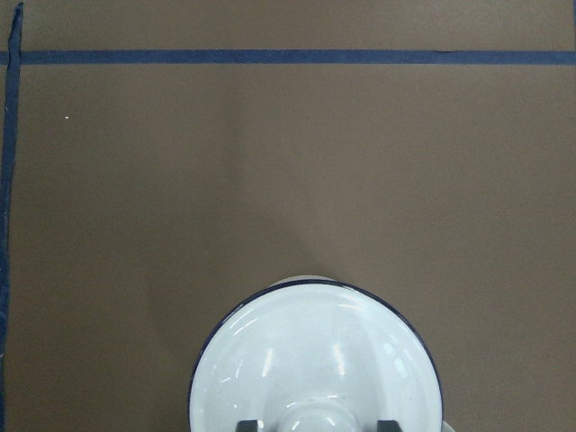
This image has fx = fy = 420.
Question: Could you estimate how far the point at (166, 19) is from the camera?
Answer: Looks like 29.4 cm.

Question: please estimate depth for the point at (55, 253)
Answer: Estimated at 29.0 cm.

Question: I want to know how far the point at (442, 183) is from the point at (166, 19).
Answer: It's about 22.4 cm.

Question: Tell me how far it is between the point at (55, 253) and the point at (378, 253).
Answer: About 22.3 cm apart.

